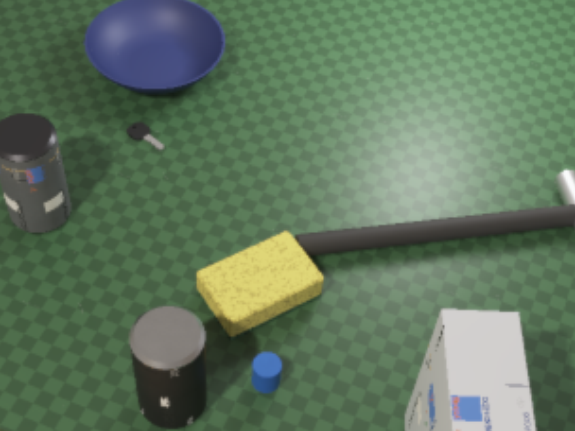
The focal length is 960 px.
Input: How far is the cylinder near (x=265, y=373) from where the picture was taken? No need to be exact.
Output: Looks like 36 inches.
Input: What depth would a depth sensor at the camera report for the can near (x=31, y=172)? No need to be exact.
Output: I'd estimate 38 inches.
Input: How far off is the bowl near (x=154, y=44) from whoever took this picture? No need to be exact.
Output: Roughly 48 inches.
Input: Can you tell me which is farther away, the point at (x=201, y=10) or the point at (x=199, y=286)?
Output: The point at (x=201, y=10).
